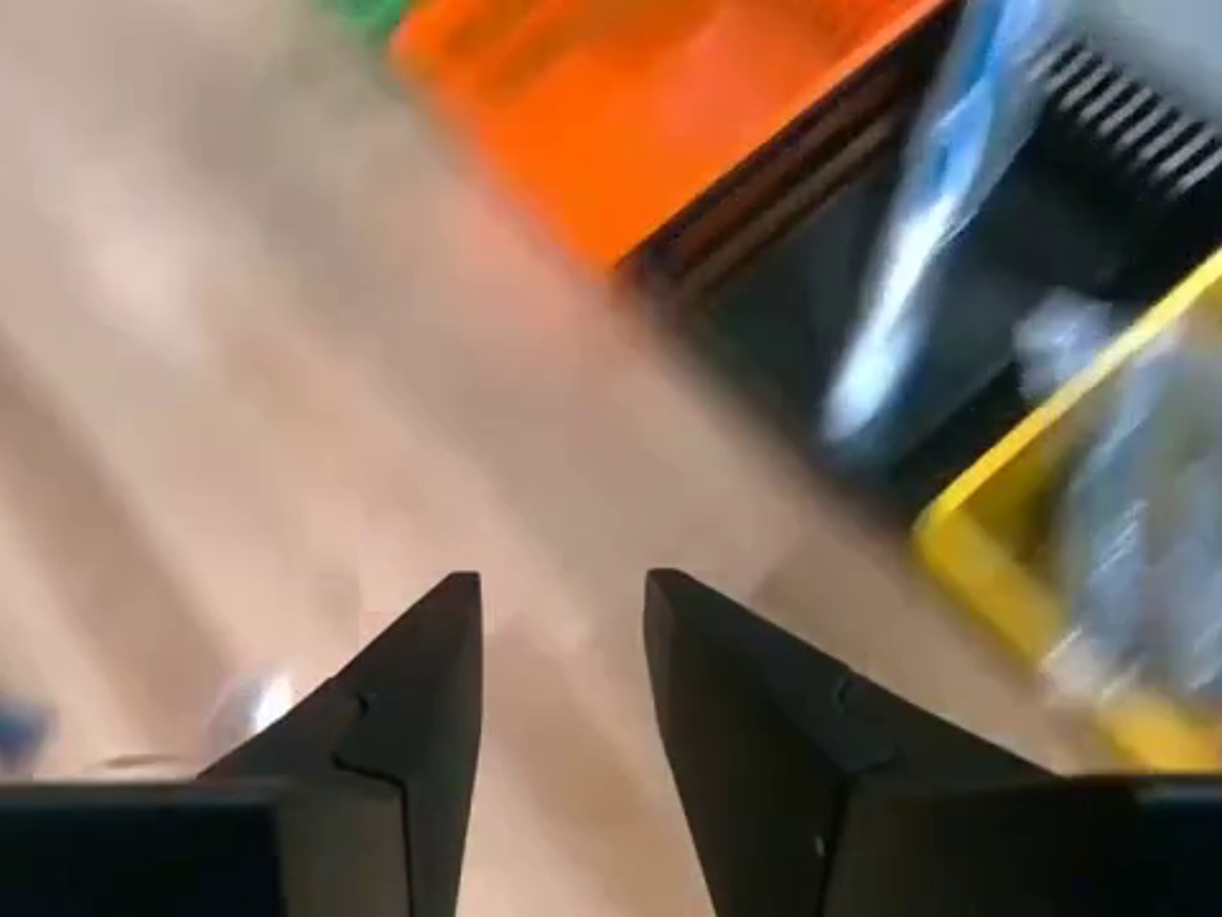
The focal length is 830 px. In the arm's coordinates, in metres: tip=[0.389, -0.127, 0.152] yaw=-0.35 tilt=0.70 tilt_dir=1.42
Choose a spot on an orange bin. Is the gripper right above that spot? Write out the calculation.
Orange bin: at (619, 98)
Going straight down, the gripper lands at: (615, 676)
Gap right in the picture: about 0.010 m
Gap up in the picture: about 0.214 m
Picture right, in the arm's axes = (cos(yaw), sin(yaw)) = (cos(-0.35), sin(-0.35)) = (0.939, -0.343)
Picture up, in the arm's axes = (-sin(yaw), cos(yaw)) = (0.343, 0.939)
Move = gap right * picture right + gap up * picture up = 0.010 * (0.939, -0.343) + 0.214 * (0.343, 0.939) = (0.083, 0.198) m
Target = tip + move = (0.389, -0.127) + (0.083, 0.198) = (0.472, 0.071) m
Distance to move = sqrt(0.083^2 + 0.198^2) = 0.215 m
Lined up (within 0.02 m)? 0.215 >= 0.02, so no
